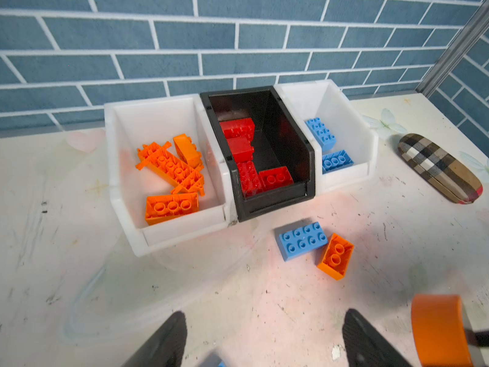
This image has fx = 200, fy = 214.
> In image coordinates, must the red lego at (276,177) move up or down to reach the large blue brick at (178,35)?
up
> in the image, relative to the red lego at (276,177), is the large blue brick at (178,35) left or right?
left
